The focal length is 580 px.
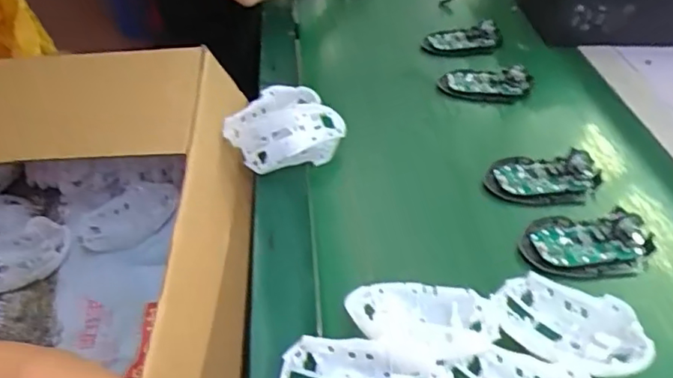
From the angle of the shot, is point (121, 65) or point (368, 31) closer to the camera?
point (121, 65)

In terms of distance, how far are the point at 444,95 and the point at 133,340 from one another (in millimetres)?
473

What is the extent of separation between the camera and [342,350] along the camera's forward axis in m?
0.42

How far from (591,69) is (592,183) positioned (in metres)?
0.25

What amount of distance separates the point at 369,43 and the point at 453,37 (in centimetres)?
26.7

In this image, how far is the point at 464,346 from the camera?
0.40m

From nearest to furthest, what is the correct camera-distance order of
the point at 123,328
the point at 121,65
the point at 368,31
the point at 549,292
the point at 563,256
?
the point at 549,292 < the point at 563,256 < the point at 123,328 < the point at 121,65 < the point at 368,31

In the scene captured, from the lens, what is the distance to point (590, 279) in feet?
1.64

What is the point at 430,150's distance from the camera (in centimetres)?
64.1

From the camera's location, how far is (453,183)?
0.61m

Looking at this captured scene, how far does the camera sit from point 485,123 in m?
0.68

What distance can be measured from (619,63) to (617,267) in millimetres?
384

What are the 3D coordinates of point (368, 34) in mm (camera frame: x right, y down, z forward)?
(59, -287, 1074)

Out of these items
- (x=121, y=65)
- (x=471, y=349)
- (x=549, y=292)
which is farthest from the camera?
(x=121, y=65)

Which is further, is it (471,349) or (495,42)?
(495,42)

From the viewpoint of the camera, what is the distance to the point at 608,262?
51.1 cm

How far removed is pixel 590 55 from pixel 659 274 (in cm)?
39.0

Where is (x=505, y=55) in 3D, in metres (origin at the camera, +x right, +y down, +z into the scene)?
(0.238, -0.189, 0.820)

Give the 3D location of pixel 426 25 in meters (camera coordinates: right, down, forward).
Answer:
(0.153, -0.278, 0.982)

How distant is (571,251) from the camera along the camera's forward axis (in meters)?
0.52

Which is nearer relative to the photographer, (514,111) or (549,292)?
(549,292)

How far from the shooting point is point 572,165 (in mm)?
595

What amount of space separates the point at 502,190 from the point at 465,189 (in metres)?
0.04
